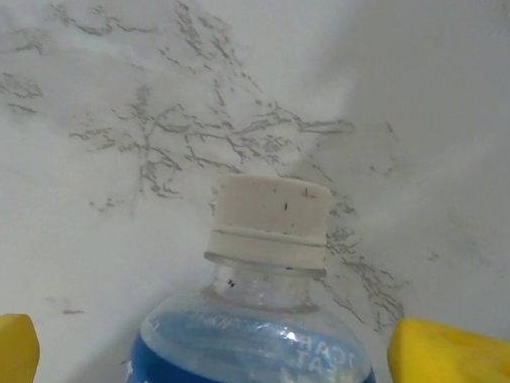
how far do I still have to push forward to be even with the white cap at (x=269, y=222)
0.012 metres
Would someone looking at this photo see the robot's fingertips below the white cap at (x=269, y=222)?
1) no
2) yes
2
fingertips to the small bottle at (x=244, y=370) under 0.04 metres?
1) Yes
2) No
1
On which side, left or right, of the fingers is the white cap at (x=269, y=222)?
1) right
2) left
1
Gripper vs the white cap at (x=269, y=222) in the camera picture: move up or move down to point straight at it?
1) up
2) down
1
